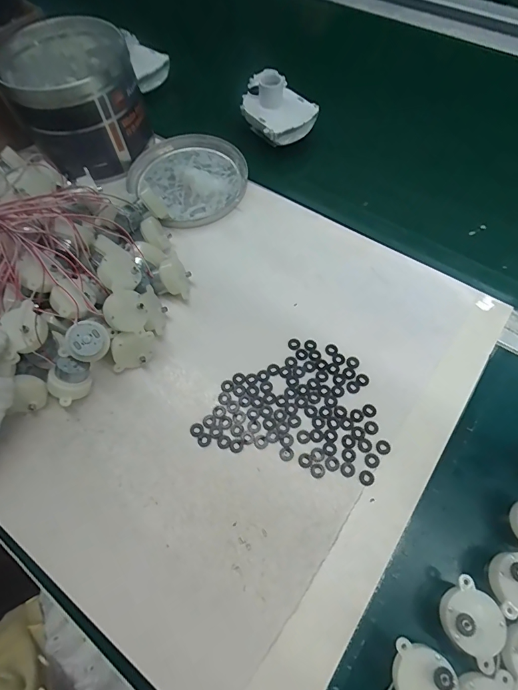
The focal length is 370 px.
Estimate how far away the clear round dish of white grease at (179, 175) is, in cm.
41.7
